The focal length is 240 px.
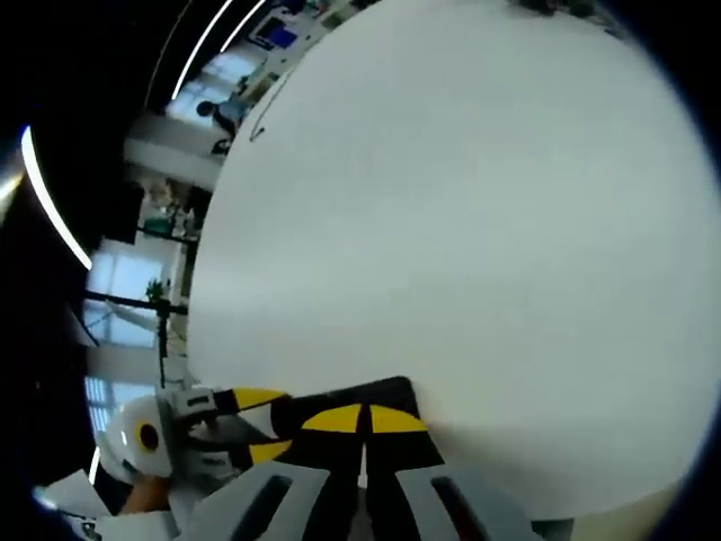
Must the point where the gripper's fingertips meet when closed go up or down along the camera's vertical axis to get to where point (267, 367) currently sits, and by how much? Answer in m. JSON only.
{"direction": "down", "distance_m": 0.032}

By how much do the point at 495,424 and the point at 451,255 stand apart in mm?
97

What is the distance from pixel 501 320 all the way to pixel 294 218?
0.230 m

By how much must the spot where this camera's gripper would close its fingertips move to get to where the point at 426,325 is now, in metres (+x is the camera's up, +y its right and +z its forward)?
(0.035, 0.025, 0.005)

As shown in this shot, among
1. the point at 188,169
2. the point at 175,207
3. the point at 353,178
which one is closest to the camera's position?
the point at 353,178

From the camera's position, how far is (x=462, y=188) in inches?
5.06

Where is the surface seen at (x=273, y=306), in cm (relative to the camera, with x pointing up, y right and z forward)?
(-1.8, -9.9, 25.1)

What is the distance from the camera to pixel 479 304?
0.114m

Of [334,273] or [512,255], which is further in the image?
[334,273]

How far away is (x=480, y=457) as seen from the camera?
3.67 inches

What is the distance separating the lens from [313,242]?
218 mm

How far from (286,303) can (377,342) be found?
0.120 metres

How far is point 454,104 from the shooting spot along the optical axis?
13.7 centimetres

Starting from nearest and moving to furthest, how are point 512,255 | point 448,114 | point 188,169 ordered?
point 512,255
point 448,114
point 188,169

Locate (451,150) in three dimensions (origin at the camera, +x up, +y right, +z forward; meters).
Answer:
(0.096, 0.061, 0.136)

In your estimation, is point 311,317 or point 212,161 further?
point 212,161

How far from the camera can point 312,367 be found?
7.55 inches

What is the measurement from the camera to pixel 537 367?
0.286 feet

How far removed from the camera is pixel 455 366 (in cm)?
11.6

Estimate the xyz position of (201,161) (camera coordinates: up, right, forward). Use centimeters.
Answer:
(183.3, -231.0, 245.9)

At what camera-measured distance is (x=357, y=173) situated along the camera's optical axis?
195 millimetres

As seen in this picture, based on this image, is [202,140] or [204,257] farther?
[202,140]

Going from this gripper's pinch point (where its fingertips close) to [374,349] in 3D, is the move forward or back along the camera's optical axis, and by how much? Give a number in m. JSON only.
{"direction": "forward", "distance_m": 0.026}

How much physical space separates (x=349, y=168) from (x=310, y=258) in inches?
3.69

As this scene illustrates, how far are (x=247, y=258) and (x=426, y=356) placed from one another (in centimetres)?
30.5

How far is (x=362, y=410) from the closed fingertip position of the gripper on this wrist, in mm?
33

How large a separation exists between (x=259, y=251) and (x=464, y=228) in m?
0.267
